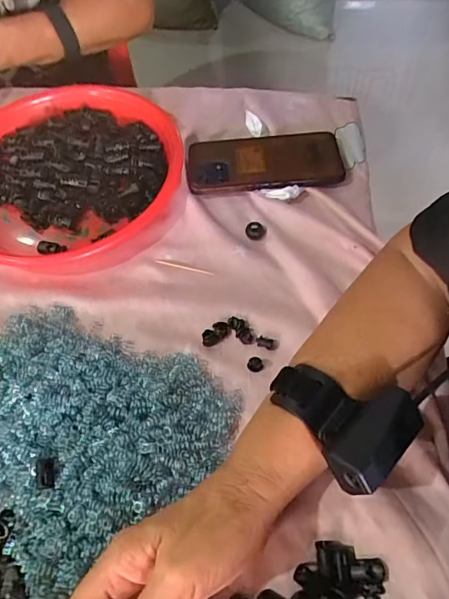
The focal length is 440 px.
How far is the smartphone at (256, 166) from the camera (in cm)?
48.3
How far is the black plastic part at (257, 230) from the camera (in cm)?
44.2
